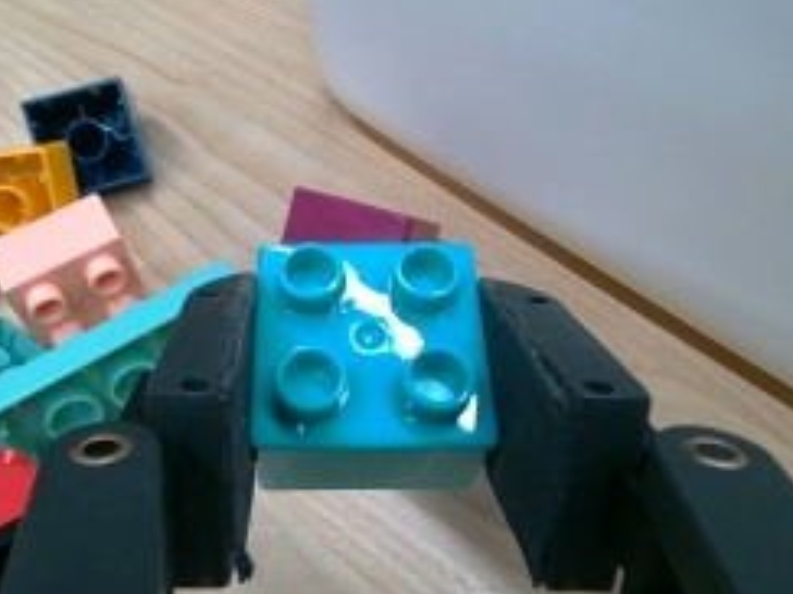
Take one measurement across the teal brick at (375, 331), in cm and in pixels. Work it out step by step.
True size: about 3.8 cm
Opposite edges: (375, 243), (375, 487)
Size in the image = 487 - 243 = 244 px
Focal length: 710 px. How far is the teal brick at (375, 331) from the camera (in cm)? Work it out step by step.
Depth = focal length * true size / size in the image = 710 * 3.8 / 244 = 11.1 cm
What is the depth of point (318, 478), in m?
0.104
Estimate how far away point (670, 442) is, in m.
0.073
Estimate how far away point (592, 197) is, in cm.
16.1
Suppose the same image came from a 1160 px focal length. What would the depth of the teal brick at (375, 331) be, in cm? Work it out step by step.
Depth = focal length * true size / size in the image = 1160 * 3.8 / 244 = 18.1 cm
